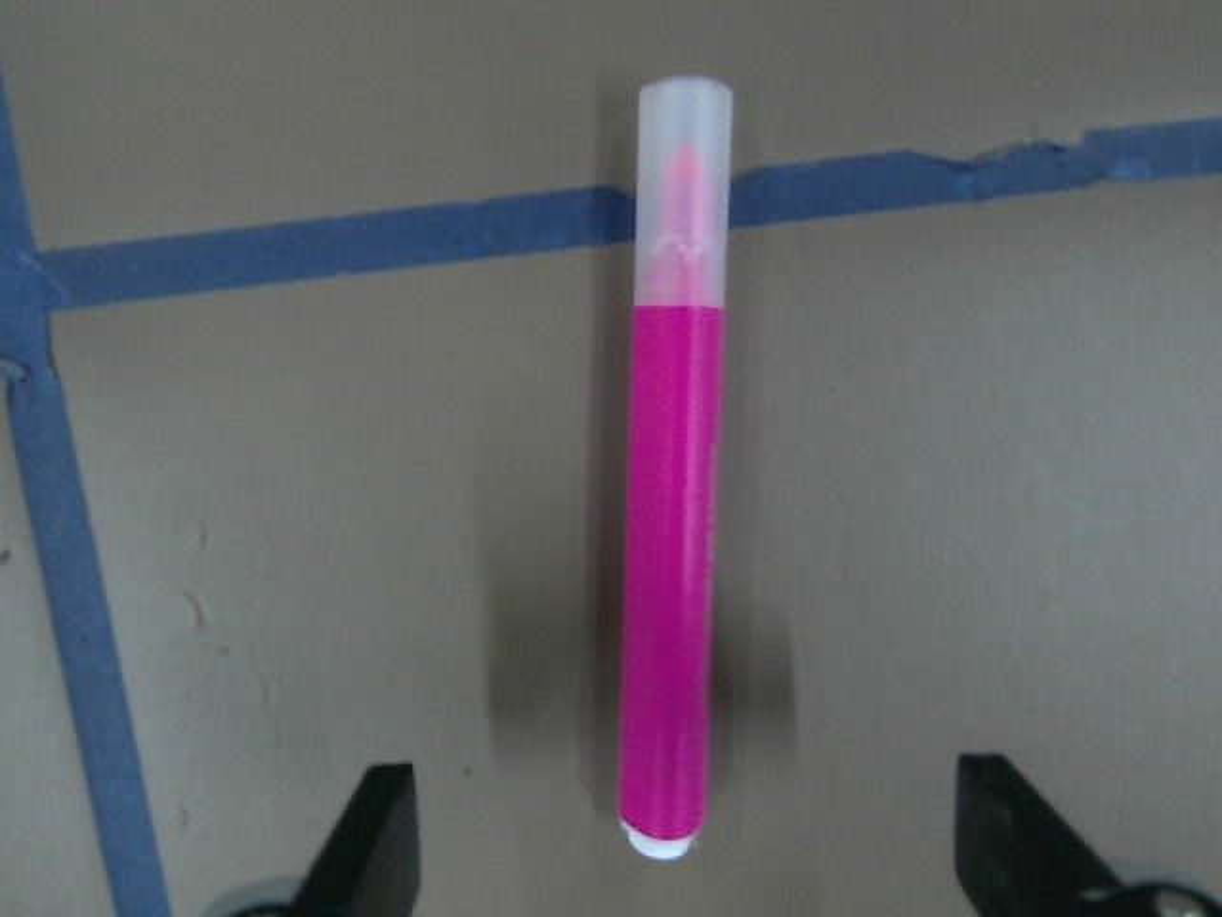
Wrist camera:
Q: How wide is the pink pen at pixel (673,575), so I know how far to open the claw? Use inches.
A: Probably around 0.6 inches.
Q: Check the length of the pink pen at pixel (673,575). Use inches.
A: My estimate is 5.2 inches.
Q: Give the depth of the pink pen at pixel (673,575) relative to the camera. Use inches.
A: 6.0 inches, roughly.
